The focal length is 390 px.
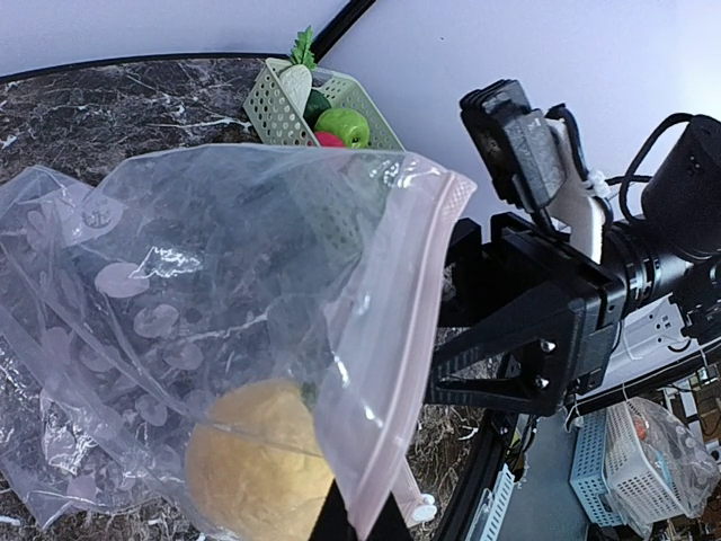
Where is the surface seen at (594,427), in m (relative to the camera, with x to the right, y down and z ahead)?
(0.575, 0.367, 0.737)

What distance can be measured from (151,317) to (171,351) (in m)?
0.03

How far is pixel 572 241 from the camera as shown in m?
0.17

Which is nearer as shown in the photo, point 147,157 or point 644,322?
point 147,157

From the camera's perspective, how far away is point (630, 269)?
0.543 ft

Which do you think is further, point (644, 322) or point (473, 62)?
point (473, 62)

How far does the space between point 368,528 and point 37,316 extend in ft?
0.99

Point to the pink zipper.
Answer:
[424, 338]

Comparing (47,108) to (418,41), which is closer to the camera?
(47,108)

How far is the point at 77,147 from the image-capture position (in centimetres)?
30.7

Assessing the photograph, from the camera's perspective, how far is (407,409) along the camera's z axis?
0.09 meters

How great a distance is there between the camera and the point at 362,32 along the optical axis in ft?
2.30

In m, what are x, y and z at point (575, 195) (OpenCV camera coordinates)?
(0.100, -0.034, 0.150)

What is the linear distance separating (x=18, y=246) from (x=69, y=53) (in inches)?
10.73

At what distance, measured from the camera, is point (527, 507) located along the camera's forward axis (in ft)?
1.72

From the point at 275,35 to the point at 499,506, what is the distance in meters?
0.88

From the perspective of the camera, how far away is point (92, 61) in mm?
356

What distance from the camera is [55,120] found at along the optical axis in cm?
29.7
